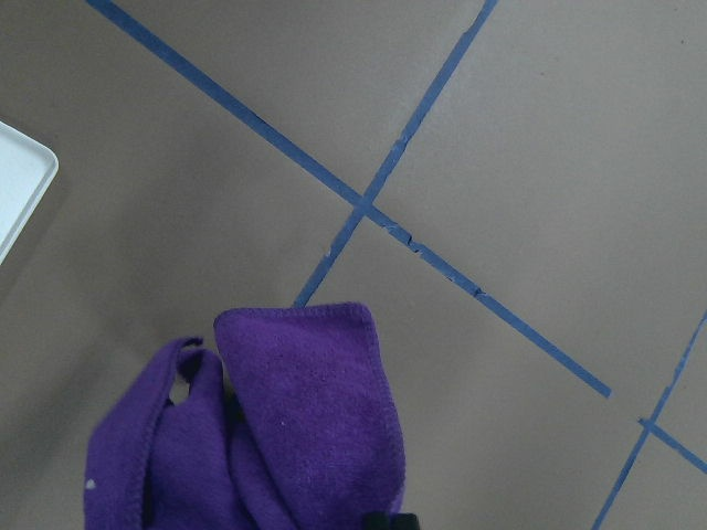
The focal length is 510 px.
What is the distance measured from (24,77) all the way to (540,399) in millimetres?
470

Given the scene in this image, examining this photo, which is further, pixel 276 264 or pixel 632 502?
pixel 632 502

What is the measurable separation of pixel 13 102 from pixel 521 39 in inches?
14.77

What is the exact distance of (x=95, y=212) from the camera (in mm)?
324

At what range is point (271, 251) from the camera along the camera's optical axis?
0.37 meters

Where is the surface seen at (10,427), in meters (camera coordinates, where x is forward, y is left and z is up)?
(0.318, 0.214, -0.100)

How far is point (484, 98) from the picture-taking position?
1.380ft

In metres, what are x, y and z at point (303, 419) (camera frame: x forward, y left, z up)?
(0.208, 0.021, -0.061)

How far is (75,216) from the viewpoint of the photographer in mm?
320

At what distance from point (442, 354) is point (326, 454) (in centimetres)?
24.7

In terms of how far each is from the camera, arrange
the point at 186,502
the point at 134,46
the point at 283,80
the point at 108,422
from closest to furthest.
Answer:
the point at 186,502
the point at 108,422
the point at 134,46
the point at 283,80

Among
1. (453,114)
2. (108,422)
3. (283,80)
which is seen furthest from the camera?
(453,114)

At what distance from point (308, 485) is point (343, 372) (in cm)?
5.1

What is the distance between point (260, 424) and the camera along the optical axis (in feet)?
0.69

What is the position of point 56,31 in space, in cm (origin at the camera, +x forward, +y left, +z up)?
(30.6, 17.8, 14.2)

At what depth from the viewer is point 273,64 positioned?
0.35 metres

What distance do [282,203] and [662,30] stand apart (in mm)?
406

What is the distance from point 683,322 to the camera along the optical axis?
0.54 m

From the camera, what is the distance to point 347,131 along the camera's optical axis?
380mm

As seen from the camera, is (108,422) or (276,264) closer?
(108,422)

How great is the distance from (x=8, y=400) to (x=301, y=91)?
276mm

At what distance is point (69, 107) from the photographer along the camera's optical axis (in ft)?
1.02

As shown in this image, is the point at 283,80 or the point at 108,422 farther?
the point at 283,80
